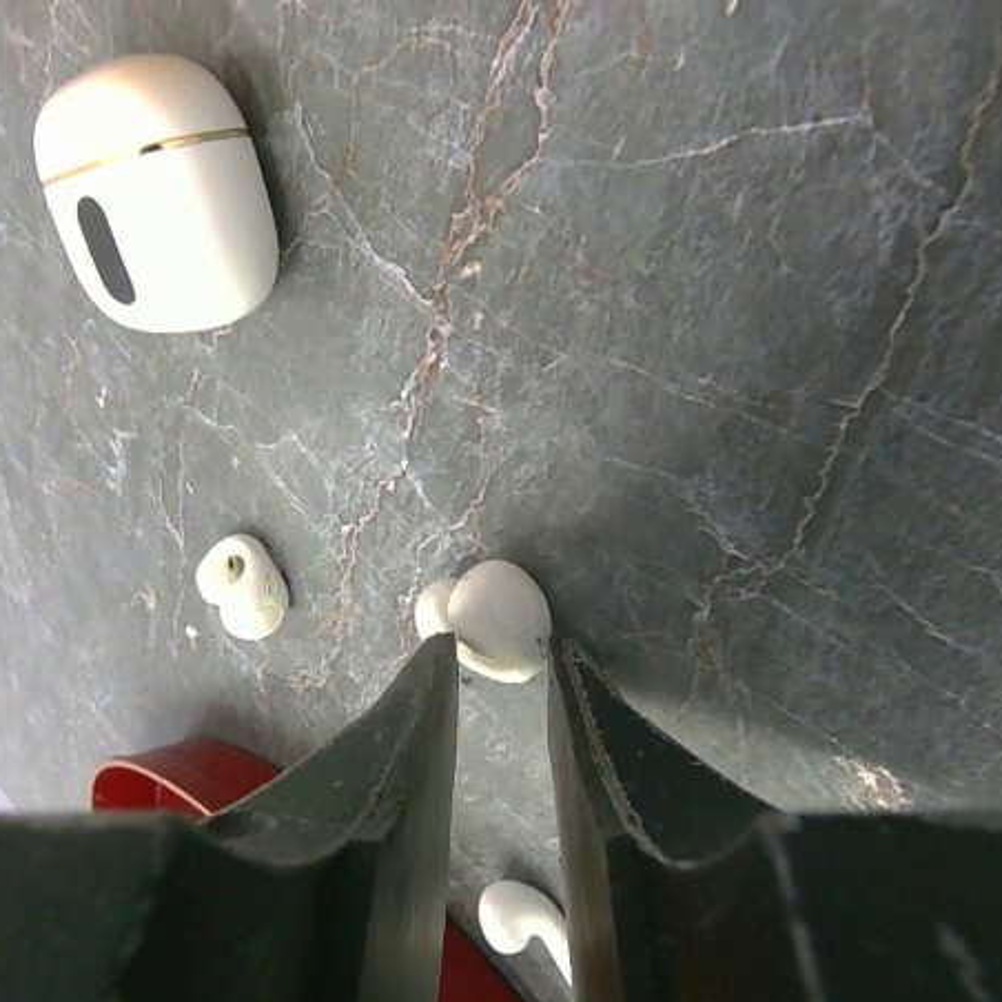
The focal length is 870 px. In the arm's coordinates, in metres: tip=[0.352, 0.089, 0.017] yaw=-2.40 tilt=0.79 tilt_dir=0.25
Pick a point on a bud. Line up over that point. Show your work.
Bud: at (491, 610)
Where the gripper would land: (505, 654)
Offset right in the picture ≈ -0.003 m
Offset up in the picture ≈ 0.008 m
Picture right, in the arm's axes = (cos(yaw), sin(yaw)) = (cos(-2.40), sin(-2.40)) = (-0.737, -0.675)
Picture up, in the arm's axes = (-sin(yaw), cos(yaw)) = (0.675, -0.737)
Move = offset right · picture right + offset up · picture up = -0.003 · (-0.737, -0.675) + 0.008 · (0.675, -0.737) = (0.008, -0.004) m
Target = tip + move = (0.352, 0.089) + (0.008, -0.004) = (0.360, 0.085) m
Length of the move = √(0.008² + (-0.004)²) = 0.009 m
Lined up already (within 0.02 m)? 0.009 < 0.02, so yes
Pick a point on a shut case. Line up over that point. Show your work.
Shut case: at (158, 196)
Where the gripper would land: (505, 654)
Offset right in the picture ≈ -0.058 m
Offset up in the picture ≈ 0.071 m
Picture right, in the arm's axes = (cos(yaw), sin(yaw)) = (cos(-2.40), sin(-2.40)) = (-0.737, -0.675)
Picture up, in the arm's axes = (-sin(yaw), cos(yaw)) = (0.675, -0.737)
Move = offset right · picture right + offset up · picture up = -0.058 · (-0.737, -0.675) + 0.071 · (0.675, -0.737) = (0.091, -0.013) m
Target = tip + move = (0.352, 0.089) + (0.091, -0.013) = (0.443, 0.076) m
Length of the move = √(0.091² + (-0.013)²) = 0.092 m
Lined up already (within 0.02 m)? 0.092 ≥ 0.02, so no
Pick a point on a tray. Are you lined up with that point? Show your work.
Tray: at (178, 781)
Where the gripper would land: (505, 654)
Offset right in the picture ≈ -0.119 m
Offset up in the picture ≈ -0.099 m
Picture right, in the arm's axes = (cos(yaw), sin(yaw)) = (cos(-2.40), sin(-2.40)) = (-0.737, -0.675)
Picture up, in the arm's axes = (-sin(yaw), cos(yaw)) = (0.675, -0.737)
Move = offset right · picture right + offset up · picture up = -0.119 · (-0.737, -0.675) + (-0.099) · (0.675, -0.737) = (0.021, 0.153) m
Target = tip + move = (0.352, 0.089) + (0.021, 0.153) = (0.373, 0.242) m
Length of the move = √(0.021² + 0.153²) = 0.154 m
Lined up (within 0.02 m)? 0.154 ≥ 0.02, so no
